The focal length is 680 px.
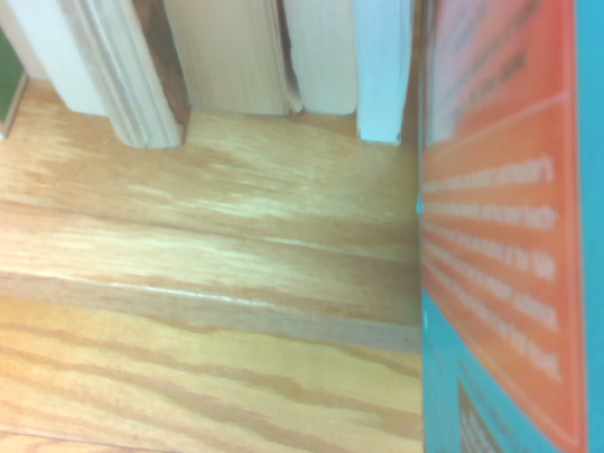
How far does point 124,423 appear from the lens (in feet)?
1.508

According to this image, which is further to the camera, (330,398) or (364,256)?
(330,398)

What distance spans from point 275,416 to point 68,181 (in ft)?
1.077

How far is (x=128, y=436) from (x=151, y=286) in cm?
32.0

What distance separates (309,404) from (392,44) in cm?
35.9

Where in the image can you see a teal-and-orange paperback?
[527,234]

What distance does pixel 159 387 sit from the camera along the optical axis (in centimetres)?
47.3

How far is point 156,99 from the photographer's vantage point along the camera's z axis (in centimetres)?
17.5

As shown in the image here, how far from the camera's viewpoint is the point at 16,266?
17.1 cm

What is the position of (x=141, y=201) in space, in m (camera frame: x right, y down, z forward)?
(-0.042, -0.007, 0.181)

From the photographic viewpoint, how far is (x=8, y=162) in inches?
7.23

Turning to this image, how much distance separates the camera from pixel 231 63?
0.180m

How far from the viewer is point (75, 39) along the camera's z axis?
0.531ft

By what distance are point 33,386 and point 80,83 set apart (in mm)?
339

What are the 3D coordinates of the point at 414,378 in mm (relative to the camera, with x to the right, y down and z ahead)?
(82, 111, 497)

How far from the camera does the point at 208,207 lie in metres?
0.183

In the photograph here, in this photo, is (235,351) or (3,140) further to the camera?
(235,351)
